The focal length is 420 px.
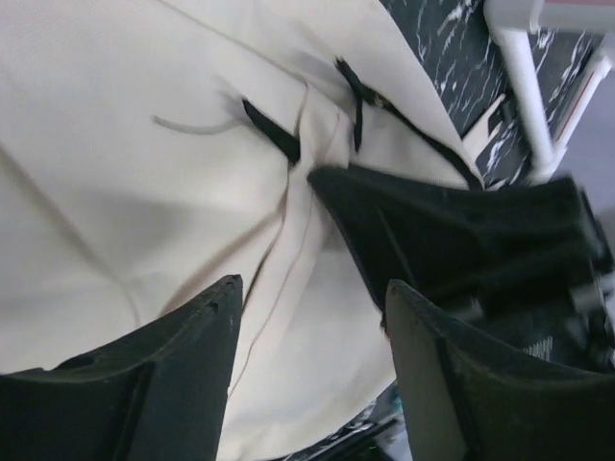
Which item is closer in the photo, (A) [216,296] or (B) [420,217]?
(A) [216,296]

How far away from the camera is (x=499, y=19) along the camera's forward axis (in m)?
0.352

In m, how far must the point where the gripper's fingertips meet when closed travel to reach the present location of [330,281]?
0.097

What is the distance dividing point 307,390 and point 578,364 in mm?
169

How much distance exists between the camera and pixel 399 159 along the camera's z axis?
0.245m

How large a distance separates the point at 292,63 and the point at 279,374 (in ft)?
0.578

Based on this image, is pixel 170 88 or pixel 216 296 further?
pixel 170 88

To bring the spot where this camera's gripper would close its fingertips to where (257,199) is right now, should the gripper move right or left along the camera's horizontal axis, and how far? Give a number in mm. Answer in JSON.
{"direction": "left", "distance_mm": 25}

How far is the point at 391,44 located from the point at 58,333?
0.210 m

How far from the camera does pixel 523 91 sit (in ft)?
1.458

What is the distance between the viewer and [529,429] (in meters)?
0.052

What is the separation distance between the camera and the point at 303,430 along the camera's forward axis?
31.9 centimetres

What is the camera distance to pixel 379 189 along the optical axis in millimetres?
197

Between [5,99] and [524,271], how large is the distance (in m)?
0.192

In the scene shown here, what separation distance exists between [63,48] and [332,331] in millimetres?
206

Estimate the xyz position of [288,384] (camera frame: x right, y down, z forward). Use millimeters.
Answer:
(-12, 100, 268)

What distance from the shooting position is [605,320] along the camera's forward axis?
0.186 meters

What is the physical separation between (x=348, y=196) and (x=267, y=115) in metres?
0.054

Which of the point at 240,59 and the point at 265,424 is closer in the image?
the point at 240,59

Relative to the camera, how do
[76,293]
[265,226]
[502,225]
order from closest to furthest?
[76,293] < [502,225] < [265,226]

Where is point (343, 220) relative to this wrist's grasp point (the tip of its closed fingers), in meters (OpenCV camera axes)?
(0.017, -0.024, 0.061)

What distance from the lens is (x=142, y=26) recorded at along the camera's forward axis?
0.473ft

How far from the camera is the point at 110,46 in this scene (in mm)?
138

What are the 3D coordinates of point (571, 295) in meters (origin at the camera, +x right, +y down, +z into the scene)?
(0.107, 0.026, 0.164)

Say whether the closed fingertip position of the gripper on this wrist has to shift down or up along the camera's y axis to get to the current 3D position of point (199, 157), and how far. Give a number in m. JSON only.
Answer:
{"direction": "up", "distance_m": 0.049}

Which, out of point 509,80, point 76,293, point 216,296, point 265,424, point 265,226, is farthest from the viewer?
point 509,80

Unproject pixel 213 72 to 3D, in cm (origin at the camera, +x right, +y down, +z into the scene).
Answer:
(-3.8, -6.3, 16.8)
